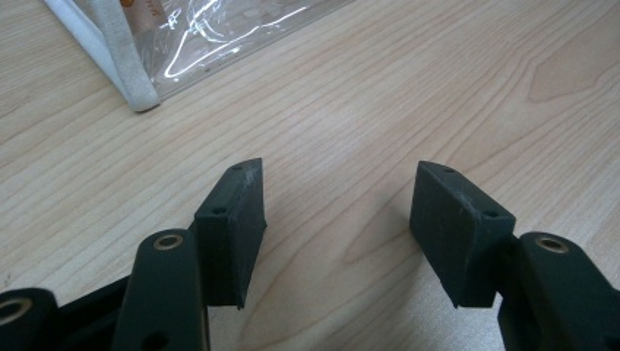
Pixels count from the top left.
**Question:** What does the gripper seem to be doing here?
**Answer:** It seems to be hovering open over the surface, perhaps about to pick something up, though the exact task isn't clear.

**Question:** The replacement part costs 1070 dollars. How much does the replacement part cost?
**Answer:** 1070 dollars

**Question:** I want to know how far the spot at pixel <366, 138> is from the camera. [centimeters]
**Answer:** 12.6 cm

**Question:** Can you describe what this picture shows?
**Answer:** Two black gripper fingers are held open above a light wood-grain surface, with part of a clear plastic item with pale fabric edging at the top left.

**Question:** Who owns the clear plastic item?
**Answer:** The photo can't tell us who owns it.

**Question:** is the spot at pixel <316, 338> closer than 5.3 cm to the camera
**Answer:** no

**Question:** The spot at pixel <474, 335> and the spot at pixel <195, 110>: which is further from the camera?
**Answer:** the spot at pixel <195, 110>

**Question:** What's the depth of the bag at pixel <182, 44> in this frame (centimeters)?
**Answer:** 14.9 cm

